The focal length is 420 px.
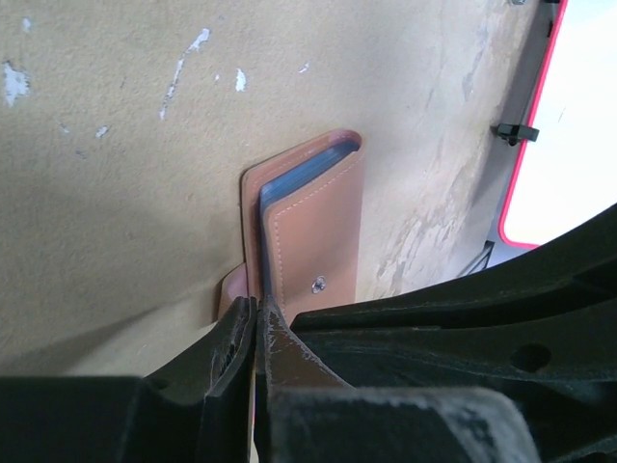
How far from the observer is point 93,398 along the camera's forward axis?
3.1 cm

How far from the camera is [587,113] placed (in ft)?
1.557

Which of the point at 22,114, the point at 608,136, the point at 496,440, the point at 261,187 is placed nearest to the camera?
the point at 496,440

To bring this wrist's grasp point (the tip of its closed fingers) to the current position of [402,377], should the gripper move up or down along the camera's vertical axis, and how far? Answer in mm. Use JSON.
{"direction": "down", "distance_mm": 21}

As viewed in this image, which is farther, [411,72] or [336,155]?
[411,72]

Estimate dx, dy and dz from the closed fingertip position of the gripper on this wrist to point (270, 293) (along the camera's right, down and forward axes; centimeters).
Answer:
(0.2, -0.1, 2.4)

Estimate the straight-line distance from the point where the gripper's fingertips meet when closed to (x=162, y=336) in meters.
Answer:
0.037

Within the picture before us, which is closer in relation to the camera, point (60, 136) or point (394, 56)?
point (60, 136)

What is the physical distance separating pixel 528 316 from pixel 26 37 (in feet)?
0.483

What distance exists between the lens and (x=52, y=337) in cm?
11.1

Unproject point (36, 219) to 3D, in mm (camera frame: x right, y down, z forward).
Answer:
(-68, -3, 98)

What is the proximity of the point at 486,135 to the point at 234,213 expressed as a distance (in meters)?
0.386

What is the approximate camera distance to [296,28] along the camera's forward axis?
155 mm

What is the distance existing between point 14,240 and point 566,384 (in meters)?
0.142

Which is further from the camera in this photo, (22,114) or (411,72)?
(411,72)

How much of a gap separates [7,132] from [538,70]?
1.686 feet

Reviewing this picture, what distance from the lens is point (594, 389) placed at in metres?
0.108

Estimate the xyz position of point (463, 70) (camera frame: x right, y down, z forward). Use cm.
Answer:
(12.0, -12.5, 33.1)

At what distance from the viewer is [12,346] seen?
0.336 feet

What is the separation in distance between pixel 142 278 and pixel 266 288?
0.184 feet

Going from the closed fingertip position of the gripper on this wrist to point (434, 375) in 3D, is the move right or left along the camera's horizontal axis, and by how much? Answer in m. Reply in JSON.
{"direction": "right", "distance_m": 0.057}

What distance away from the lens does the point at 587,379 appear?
100mm

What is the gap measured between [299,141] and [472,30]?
0.215m

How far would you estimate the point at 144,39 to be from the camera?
10.7 centimetres

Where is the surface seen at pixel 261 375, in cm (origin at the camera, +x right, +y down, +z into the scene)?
(-0.9, 2.7, 7.8)

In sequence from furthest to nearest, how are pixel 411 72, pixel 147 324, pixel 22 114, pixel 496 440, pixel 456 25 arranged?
1. pixel 456 25
2. pixel 411 72
3. pixel 147 324
4. pixel 22 114
5. pixel 496 440

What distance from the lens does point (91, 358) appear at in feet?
0.409
